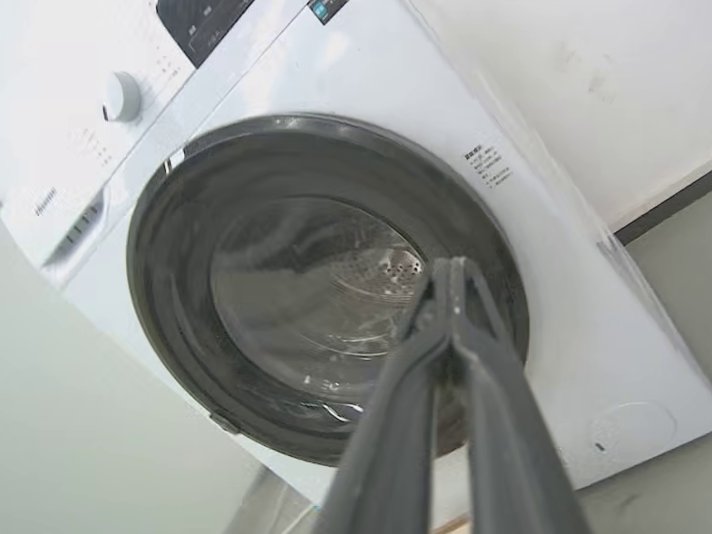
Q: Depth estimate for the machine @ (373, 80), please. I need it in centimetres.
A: 43.6 cm
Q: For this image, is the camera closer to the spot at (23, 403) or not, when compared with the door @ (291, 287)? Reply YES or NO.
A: NO
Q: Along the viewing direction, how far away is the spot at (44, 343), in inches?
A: 54.2 in
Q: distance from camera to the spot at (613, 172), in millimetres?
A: 948 mm
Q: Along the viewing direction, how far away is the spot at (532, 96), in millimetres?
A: 926 mm
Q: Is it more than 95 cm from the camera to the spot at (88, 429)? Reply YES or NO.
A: YES
